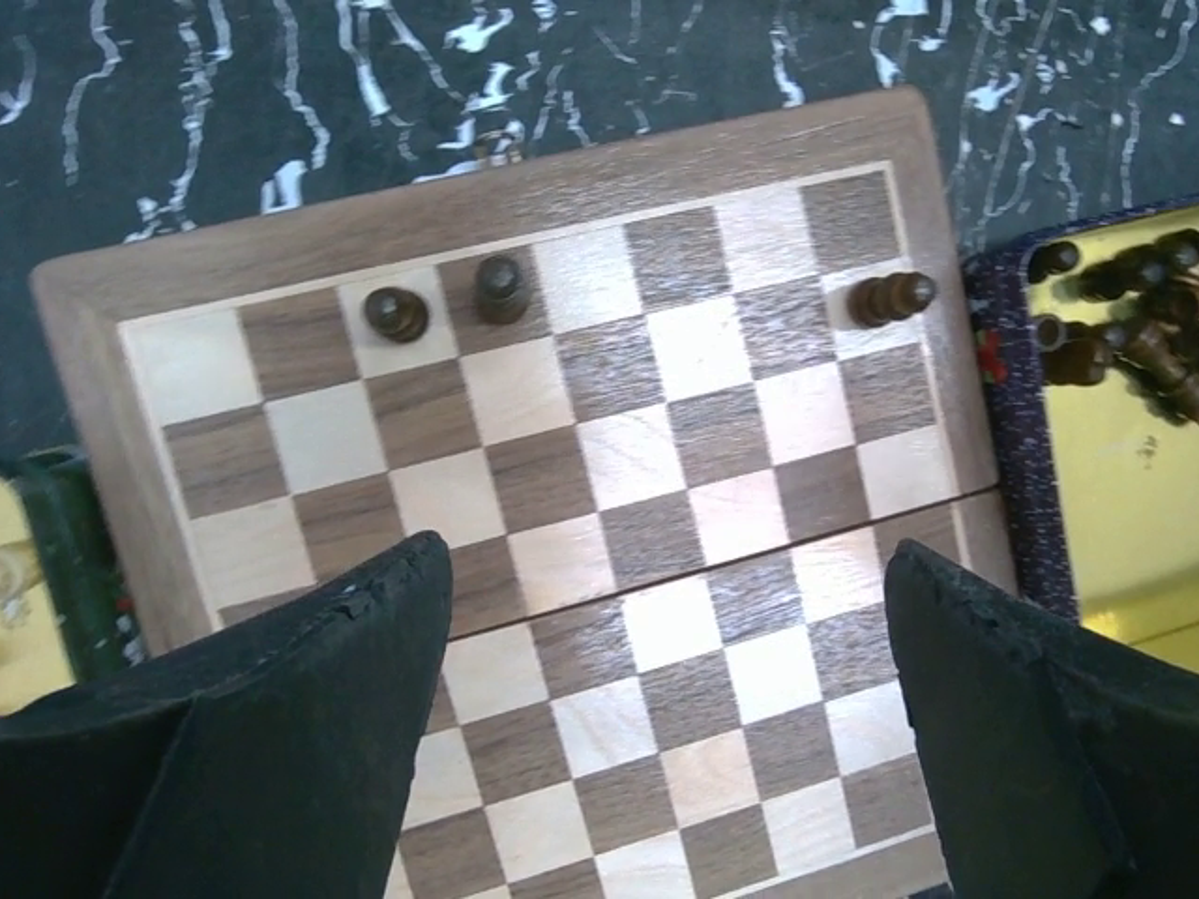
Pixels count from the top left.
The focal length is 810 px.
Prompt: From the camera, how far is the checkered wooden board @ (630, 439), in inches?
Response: Looks like 10.6 inches.

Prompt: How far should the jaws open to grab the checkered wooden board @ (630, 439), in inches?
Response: 4.7 inches

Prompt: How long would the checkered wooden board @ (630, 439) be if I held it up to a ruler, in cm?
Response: It's 25.0 centimetres long.

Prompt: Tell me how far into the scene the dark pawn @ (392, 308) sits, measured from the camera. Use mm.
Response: 214 millimetres from the camera.

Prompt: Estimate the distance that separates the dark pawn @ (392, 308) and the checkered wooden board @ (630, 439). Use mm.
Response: I'd say 88 millimetres.

